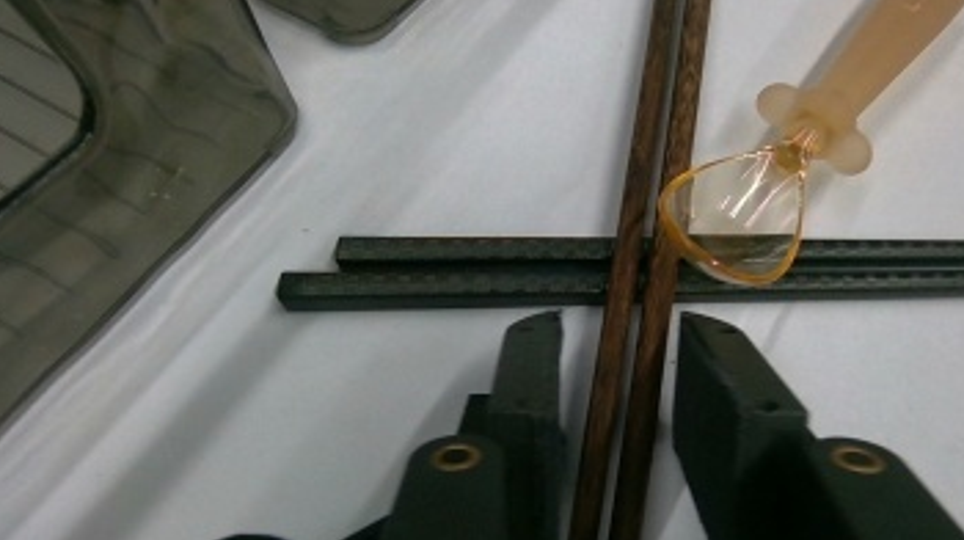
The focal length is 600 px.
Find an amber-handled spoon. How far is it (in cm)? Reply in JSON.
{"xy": [731, 202], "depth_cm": 12.4}
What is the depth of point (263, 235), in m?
0.125
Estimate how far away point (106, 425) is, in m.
0.108
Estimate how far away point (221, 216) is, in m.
0.126
